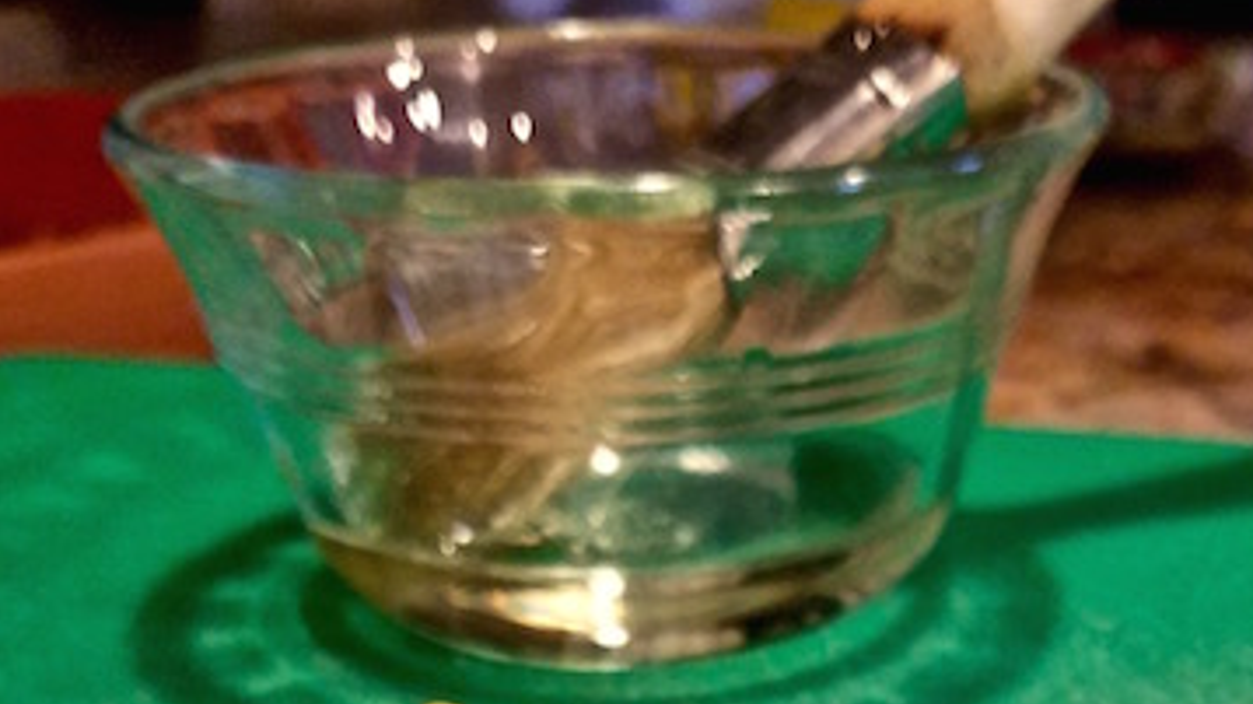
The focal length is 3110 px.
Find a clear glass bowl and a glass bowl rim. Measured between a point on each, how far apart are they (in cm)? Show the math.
Clear glass bowl: at (593, 327), depth ≈ 30.3 cm
Glass bowl rim: at (621, 187), depth ≈ 28.2 cm
Gap in the image plane ≈ 1.0 cm
Depth gap = 30.3 - 28.2 = 2.1 cm
Straight-line distance = √(gap in the image plane² + depth gap²) = √(1.0² + 2.1²) = 2.3 cm
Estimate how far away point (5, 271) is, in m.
0.406
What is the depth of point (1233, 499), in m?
0.365
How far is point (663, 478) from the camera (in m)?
0.329
